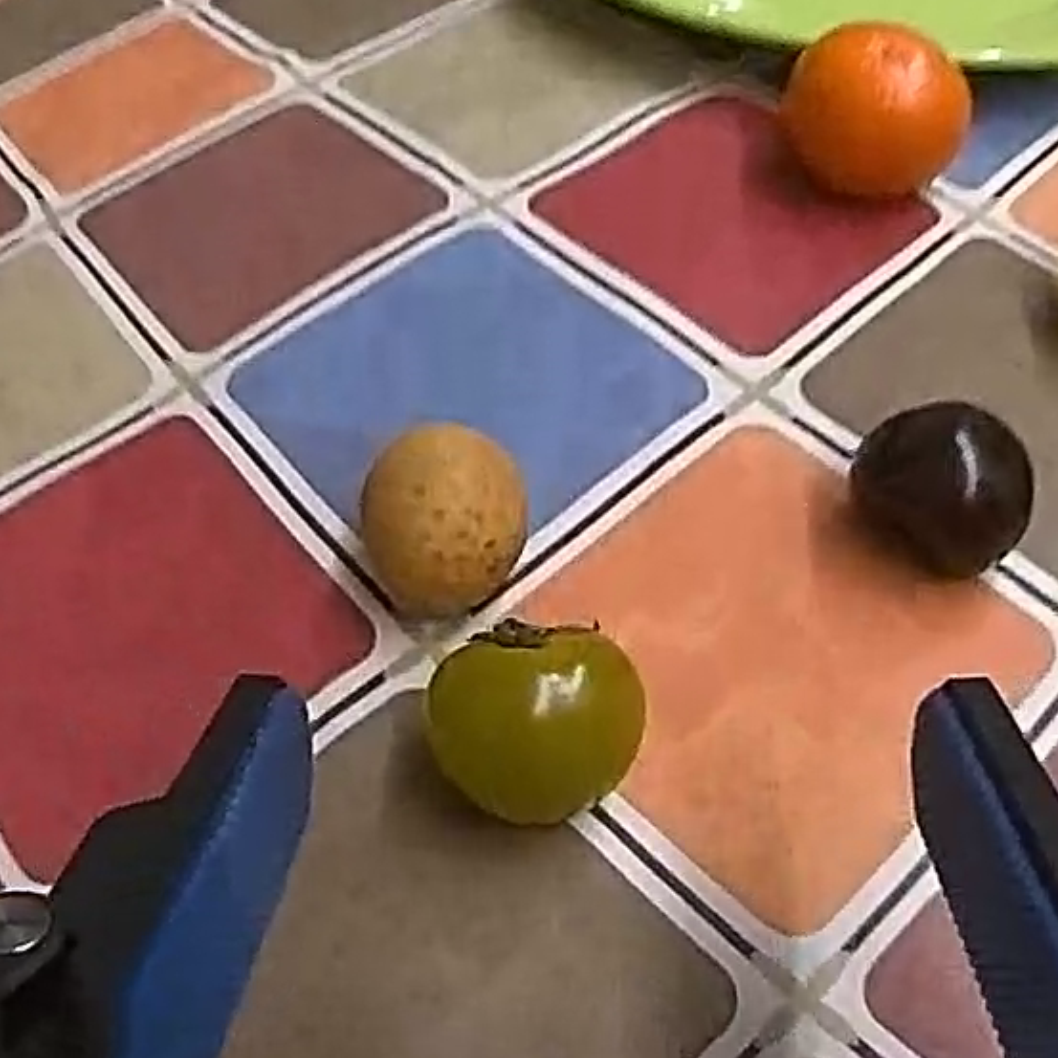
1. Of the tan round fruit @ (437,507) and the orange @ (873,100), which object has the smaller physical size?
the tan round fruit
2. Taking the orange @ (873,100) as the reference point, is the tan round fruit @ (437,507) to the right or to the left in the picture?
left
3. To place the tan round fruit @ (437,507) at the orange @ (873,100), would a person move it down or up in the picture?
up
